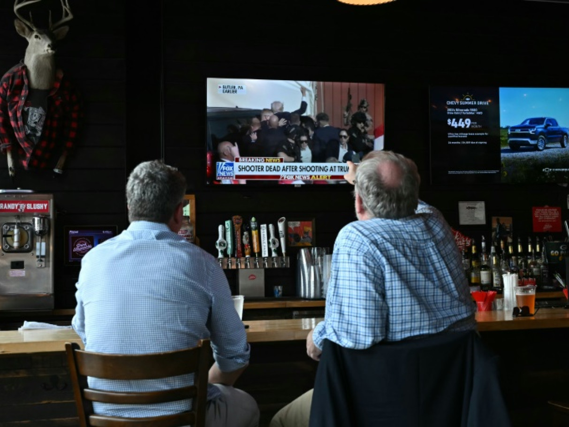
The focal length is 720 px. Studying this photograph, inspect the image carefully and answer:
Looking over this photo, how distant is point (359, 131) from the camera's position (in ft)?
17.7

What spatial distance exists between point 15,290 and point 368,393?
3.38 meters

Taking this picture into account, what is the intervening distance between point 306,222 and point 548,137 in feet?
6.70

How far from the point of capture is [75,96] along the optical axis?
4.98 metres

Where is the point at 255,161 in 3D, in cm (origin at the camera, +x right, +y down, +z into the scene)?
(-21, -38, 524)

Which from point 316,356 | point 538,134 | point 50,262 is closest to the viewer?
point 316,356

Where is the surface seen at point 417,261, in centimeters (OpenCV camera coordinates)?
(38, 14, 207)

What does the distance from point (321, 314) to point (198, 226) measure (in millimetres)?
1098

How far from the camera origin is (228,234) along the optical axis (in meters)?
5.20

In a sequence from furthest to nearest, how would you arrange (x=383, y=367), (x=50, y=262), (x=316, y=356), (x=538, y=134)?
(x=538, y=134)
(x=50, y=262)
(x=316, y=356)
(x=383, y=367)

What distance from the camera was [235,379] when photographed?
2.31 m

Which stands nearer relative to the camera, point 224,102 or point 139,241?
point 139,241

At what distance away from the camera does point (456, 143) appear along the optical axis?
18.3 feet

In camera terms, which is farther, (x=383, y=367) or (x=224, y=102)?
(x=224, y=102)

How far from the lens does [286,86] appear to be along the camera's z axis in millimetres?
5309

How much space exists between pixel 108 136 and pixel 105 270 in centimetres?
318

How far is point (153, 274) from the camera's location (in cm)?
206

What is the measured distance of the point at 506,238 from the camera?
570 cm

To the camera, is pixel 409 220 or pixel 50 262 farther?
pixel 50 262

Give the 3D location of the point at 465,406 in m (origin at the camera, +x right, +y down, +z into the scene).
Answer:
(0.47, 0.50, 1.89)

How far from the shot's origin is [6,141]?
4.83 metres

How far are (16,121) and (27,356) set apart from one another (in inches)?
96.2

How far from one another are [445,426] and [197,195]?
3597 millimetres
